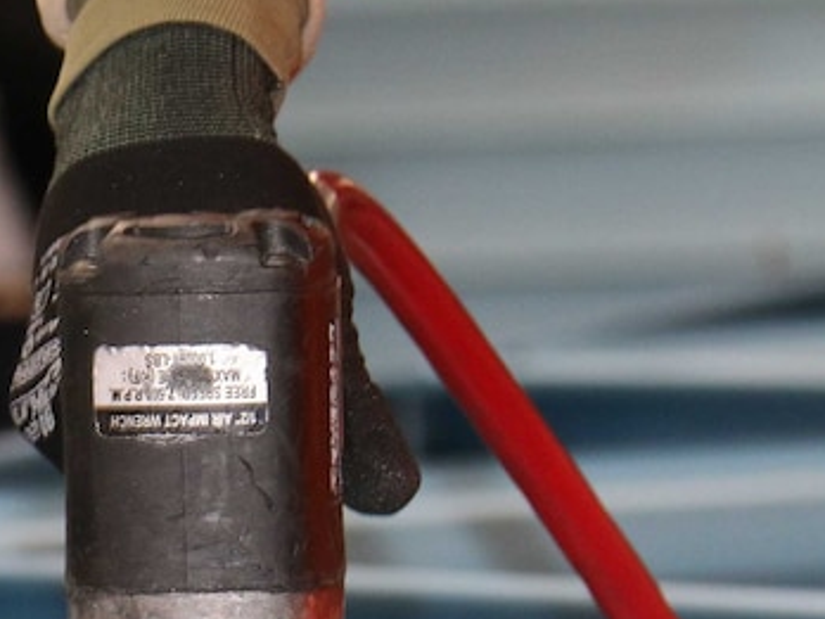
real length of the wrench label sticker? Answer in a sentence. The real-world length of the wrench label sticker comes to approximately 1.6 in.
